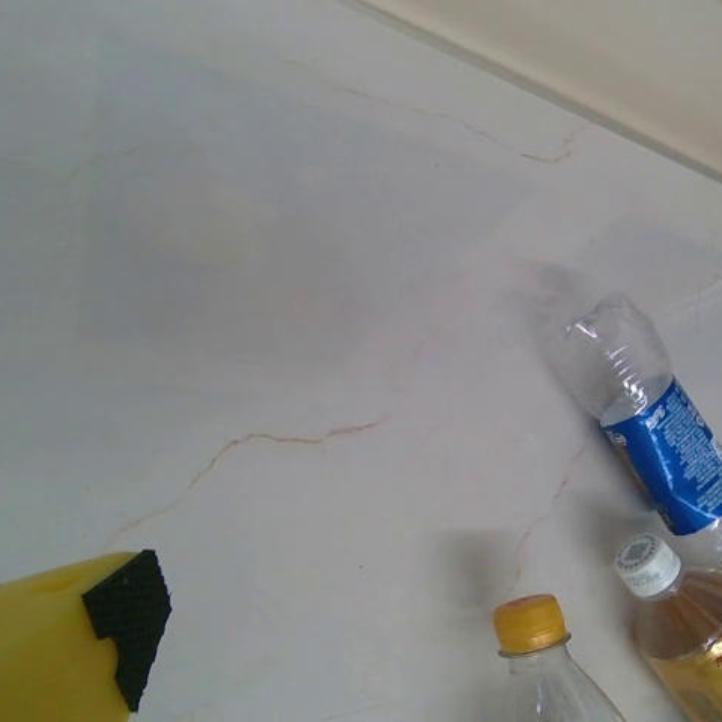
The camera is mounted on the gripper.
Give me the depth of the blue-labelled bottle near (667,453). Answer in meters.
around 0.326 m

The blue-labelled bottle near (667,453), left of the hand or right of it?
right

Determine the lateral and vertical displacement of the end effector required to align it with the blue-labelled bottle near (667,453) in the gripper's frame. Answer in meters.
0.122 m right, 0.116 m down

